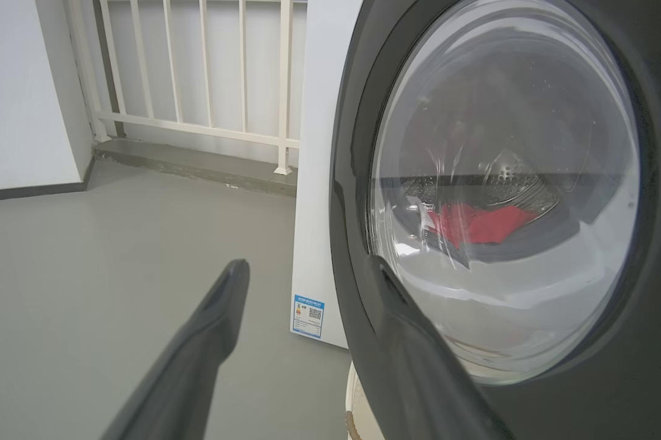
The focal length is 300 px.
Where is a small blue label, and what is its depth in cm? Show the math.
Position in the image: (307, 314)
Endpoints: (293, 315), (323, 318)
Size in pixels = sqrt((323 - 293)^2 + (318 - 315)^2) = 30 px
Real size: about 6.3 cm
Depth = focal length * real size / size in pixels = 300 * 6.3 / 30 = 63.0 cm
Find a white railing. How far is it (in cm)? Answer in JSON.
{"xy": [206, 80], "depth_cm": 112.9}
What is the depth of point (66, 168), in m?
1.11
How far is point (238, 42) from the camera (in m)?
1.04
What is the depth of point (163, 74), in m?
1.18
